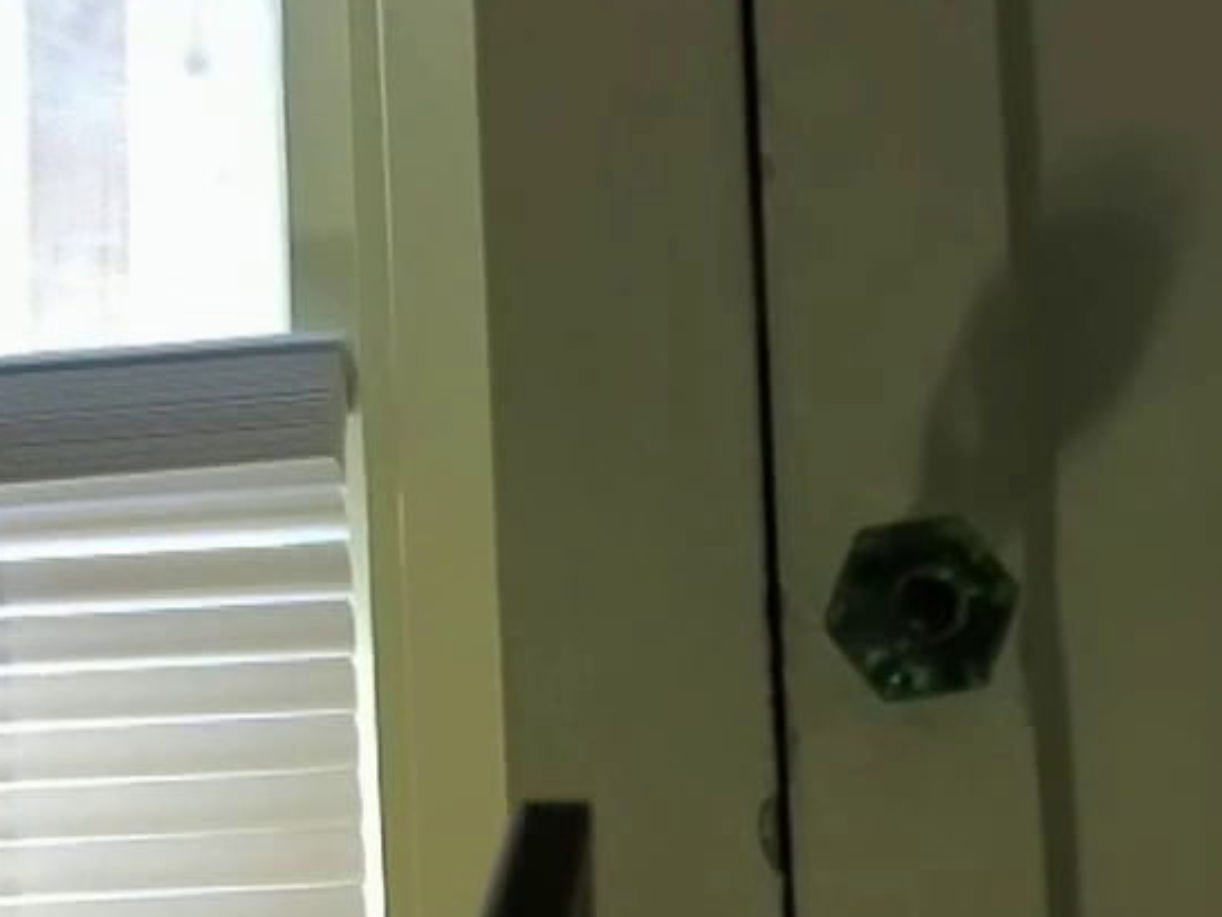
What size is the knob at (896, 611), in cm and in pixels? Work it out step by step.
Physical size ≈ 3.0 cm
Opposite edges: (823, 620), (1017, 598)
Size in the image = √((1017 - 823)² + (620 - 598)²) = 195 px
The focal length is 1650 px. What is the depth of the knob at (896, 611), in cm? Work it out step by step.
Distance from the camera = focal length × physical size / size in the image = 1650 × 3.0 / 195 = 25.4 cm
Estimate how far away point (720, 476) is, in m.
0.27
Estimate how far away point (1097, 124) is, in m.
0.29
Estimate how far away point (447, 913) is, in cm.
57.7
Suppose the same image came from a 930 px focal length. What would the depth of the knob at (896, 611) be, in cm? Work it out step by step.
Distance from the camera = focal length × physical size / size in the image = 930 × 3.0 / 195 = 14.3 cm
